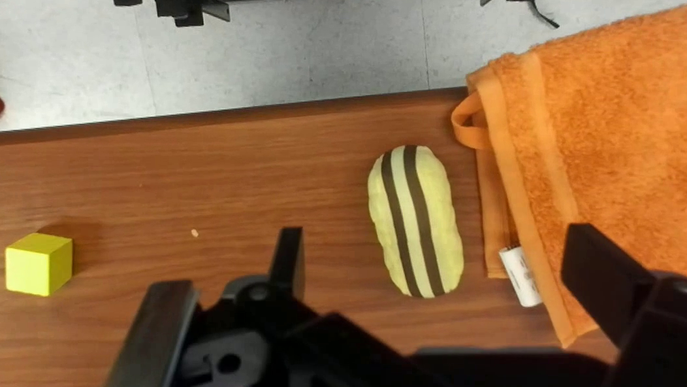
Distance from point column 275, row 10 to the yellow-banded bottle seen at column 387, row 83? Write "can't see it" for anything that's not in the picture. can't see it
Locate the orange towel and estimate the distance from the camera (inches). Write "can't see it" for anything that's not in the picture. column 663, row 119, 10.3 in
